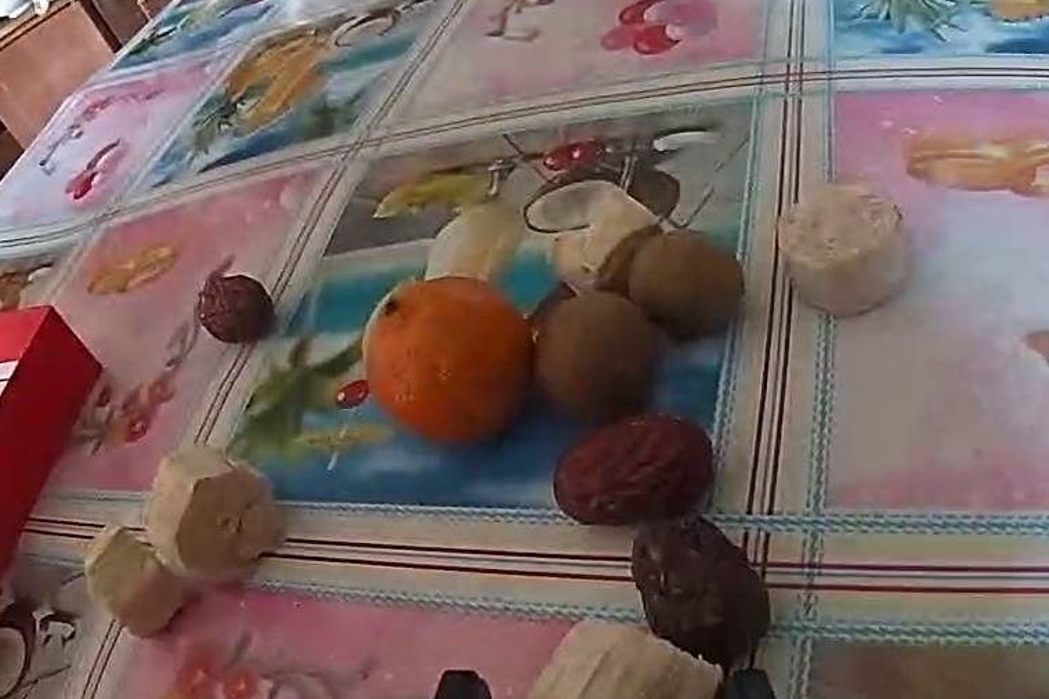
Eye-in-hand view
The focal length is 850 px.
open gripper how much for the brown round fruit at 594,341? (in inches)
Approximately 0.9 inches.
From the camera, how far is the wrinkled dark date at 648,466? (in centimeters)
14.1 centimeters or so.
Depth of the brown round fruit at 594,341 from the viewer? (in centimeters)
About 15.6 centimeters from the camera.
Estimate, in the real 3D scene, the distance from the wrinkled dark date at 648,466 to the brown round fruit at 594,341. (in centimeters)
It's about 2.9 centimeters.
